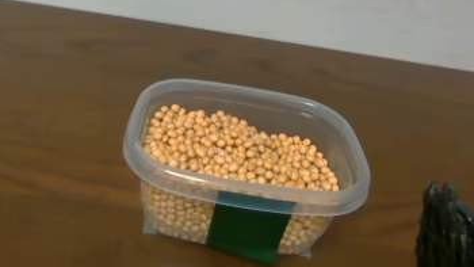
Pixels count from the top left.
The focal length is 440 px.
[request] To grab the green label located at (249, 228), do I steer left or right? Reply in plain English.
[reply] To bring the tool in line with the green label located at (249, 228), nudge it right.
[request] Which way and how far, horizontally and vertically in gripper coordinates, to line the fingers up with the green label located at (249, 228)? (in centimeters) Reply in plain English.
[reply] To center the green label located at (249, 228) on the tool axis, the gripper moves 3.7 cm to the right and 12.4 cm down.
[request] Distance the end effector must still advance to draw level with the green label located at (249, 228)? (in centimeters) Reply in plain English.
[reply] Only counting the approach direction, the green label located at (249, 228) is forward of the fingertip plane by 14.1 cm.
